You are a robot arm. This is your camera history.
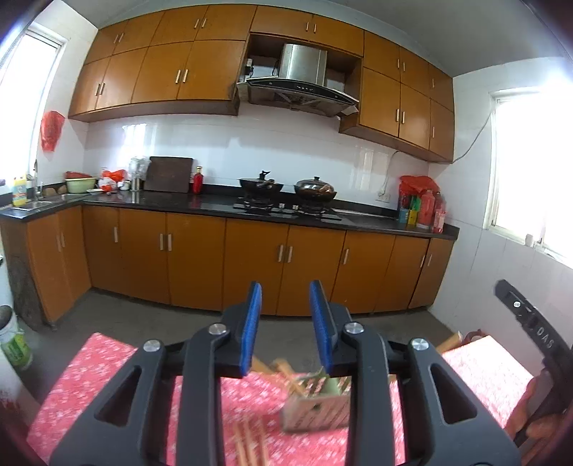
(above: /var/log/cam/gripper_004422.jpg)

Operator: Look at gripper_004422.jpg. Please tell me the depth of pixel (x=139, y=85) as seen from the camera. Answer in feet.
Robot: 3.6 ft.
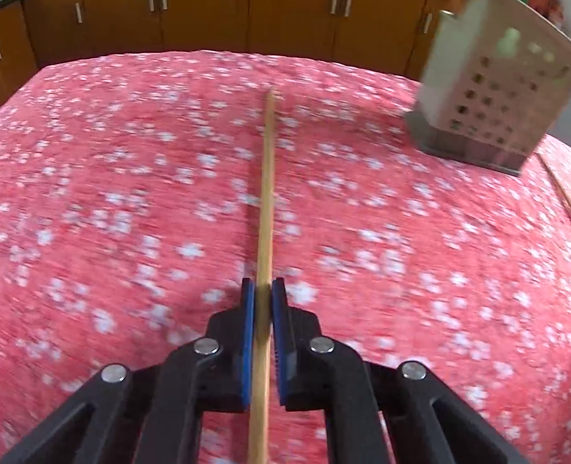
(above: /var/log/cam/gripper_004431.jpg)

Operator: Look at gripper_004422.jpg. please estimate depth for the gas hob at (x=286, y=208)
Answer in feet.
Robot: 4.9 ft.
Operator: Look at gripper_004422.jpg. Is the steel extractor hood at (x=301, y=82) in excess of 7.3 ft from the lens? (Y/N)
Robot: N.
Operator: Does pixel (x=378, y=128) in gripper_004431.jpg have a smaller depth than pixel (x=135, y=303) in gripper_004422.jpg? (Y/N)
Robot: Y.
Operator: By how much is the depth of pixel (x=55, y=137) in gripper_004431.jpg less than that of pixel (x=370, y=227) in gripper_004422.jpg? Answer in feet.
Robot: 4.1 ft.
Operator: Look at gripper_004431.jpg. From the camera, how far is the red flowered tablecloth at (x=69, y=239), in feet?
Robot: 0.4 ft.
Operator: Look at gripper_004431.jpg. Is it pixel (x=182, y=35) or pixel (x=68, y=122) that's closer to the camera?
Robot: Pixel (x=68, y=122).
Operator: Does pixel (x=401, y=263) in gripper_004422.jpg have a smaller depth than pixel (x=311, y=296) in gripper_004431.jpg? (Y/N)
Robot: N.
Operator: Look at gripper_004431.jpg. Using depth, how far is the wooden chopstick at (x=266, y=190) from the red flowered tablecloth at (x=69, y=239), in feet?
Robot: 0.4 ft.
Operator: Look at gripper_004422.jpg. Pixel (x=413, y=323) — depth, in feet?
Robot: 5.2 ft.
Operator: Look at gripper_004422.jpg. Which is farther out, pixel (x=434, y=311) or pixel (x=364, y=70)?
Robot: Pixel (x=434, y=311).
